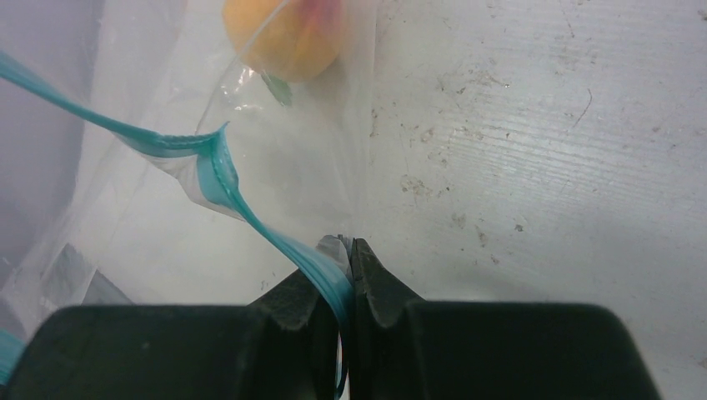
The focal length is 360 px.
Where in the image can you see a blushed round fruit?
(283,37)

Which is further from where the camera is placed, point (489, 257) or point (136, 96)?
point (136, 96)

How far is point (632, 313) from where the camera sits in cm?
17.0

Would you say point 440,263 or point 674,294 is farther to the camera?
point 440,263

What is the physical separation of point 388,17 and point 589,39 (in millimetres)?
121

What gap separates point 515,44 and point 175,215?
0.333 m

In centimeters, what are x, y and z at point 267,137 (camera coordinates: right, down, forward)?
(-6.9, -5.1, 30.0)

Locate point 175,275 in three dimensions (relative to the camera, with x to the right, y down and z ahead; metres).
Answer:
(-0.178, 0.077, 0.366)

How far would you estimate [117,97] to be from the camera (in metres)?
0.440

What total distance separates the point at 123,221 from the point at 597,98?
0.468 metres

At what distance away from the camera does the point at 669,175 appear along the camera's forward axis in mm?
164

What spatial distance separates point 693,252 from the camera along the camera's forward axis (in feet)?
0.523

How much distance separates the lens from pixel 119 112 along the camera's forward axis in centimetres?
43.8

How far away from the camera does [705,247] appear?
15.7 centimetres

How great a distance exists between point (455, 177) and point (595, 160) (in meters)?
0.071

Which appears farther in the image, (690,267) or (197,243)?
(197,243)

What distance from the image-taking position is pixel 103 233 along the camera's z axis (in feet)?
1.476

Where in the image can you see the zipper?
(216, 167)

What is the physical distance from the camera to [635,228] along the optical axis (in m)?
0.170
